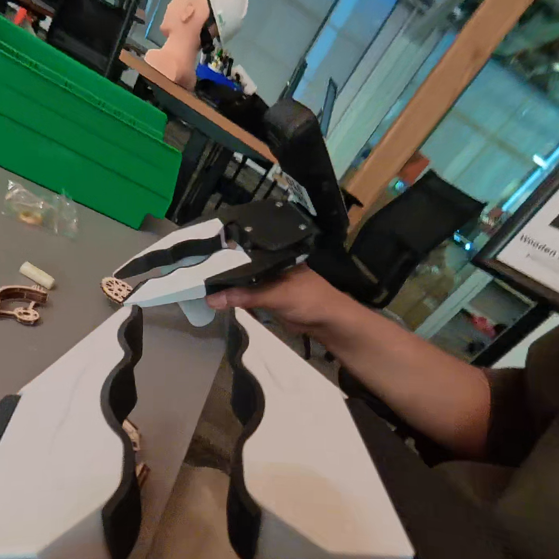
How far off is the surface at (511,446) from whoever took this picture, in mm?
The distance from the camera to the surface at (511,446) is 403 mm.
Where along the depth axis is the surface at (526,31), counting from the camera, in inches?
In camera coordinates, the surface at (526,31) has a depth of 209.1 in.
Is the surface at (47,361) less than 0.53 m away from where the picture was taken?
yes
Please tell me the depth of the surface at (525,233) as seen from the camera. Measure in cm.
The depth of the surface at (525,233) is 73.4 cm.
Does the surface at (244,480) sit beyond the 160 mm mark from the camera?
no
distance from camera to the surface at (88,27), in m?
The surface at (88,27) lies at roughly 2.932 m from the camera.
